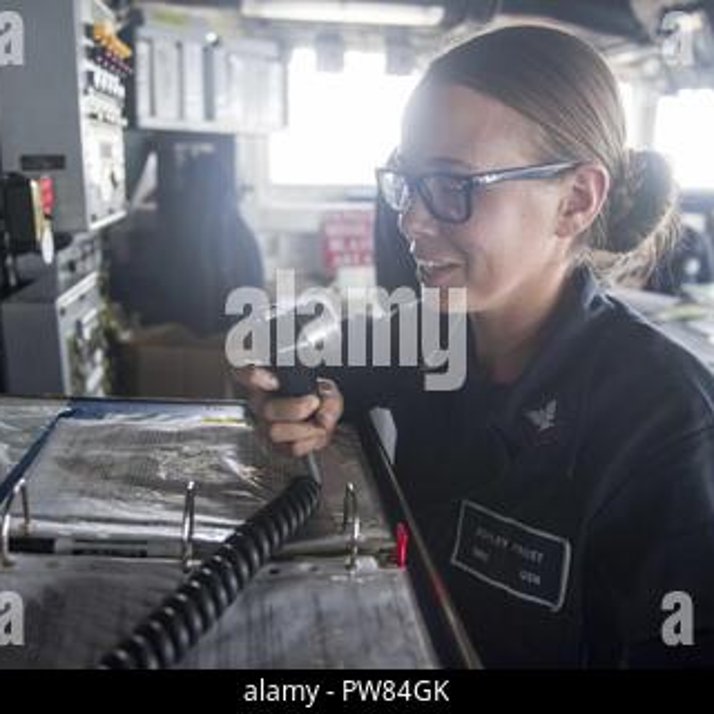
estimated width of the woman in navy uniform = 33.8 centimetres.
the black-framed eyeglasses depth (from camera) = 89.9 centimetres.
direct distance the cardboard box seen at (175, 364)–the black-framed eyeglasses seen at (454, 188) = 140.4 centimetres.
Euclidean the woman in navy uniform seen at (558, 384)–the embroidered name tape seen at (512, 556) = 14.7 centimetres.
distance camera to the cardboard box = 222.8 centimetres.
